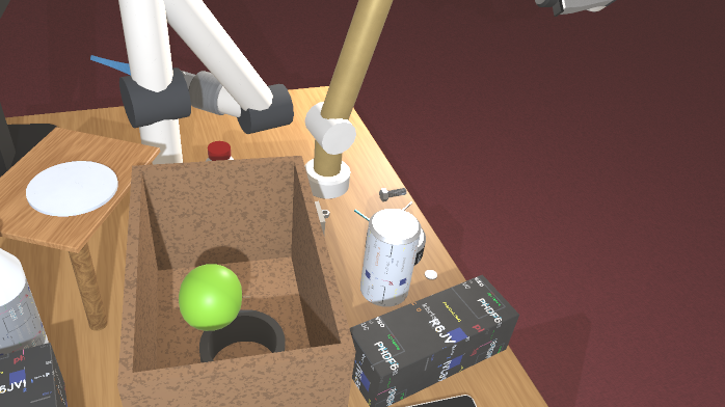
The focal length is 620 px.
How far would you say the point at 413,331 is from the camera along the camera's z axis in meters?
0.71

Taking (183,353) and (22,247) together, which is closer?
(183,353)

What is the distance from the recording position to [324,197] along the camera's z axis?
97.7cm

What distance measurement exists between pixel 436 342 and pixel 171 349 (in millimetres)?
312

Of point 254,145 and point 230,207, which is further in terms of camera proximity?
point 254,145

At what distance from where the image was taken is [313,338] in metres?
0.73

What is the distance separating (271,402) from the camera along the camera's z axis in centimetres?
58.0

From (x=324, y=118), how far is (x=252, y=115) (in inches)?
5.01

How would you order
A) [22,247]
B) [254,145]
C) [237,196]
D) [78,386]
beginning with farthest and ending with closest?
1. [254,145]
2. [22,247]
3. [237,196]
4. [78,386]

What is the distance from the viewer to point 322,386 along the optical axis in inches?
22.98

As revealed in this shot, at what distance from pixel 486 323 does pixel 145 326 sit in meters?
0.38

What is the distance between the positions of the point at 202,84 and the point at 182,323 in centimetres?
41.2

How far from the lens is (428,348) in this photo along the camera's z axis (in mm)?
694

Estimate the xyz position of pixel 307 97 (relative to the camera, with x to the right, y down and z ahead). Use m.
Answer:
(-0.107, -0.209, 1.215)

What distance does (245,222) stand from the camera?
0.81 meters

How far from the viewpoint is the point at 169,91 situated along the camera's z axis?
0.81 metres

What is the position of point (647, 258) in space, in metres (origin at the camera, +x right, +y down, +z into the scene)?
(0.985, 0.188, 2.133)
